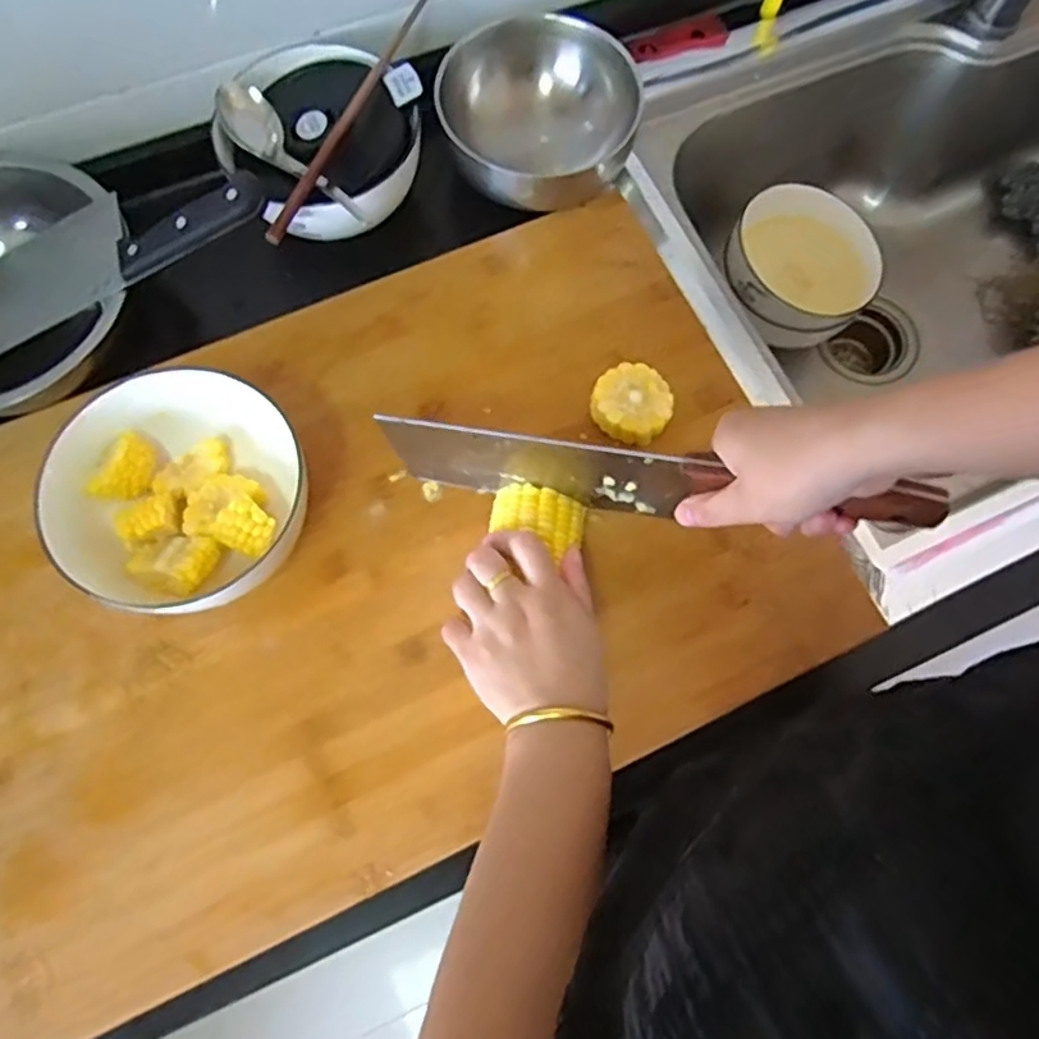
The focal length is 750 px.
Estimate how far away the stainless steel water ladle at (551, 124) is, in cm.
56.6
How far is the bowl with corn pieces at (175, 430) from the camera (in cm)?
47.0
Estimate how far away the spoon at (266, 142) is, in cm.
53.1
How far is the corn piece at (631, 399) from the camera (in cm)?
52.4
